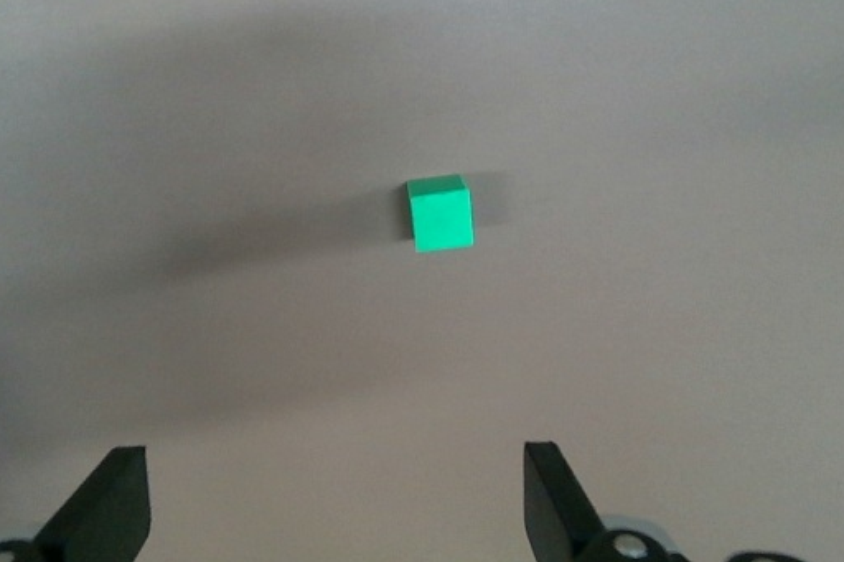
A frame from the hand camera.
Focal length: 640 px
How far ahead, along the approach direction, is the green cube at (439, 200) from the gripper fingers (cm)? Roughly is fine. About 23 centimeters, forward only.
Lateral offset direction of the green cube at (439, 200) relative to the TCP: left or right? Looks like right.
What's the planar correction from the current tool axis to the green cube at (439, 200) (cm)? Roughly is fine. It's 5 centimeters to the right and 5 centimeters up.
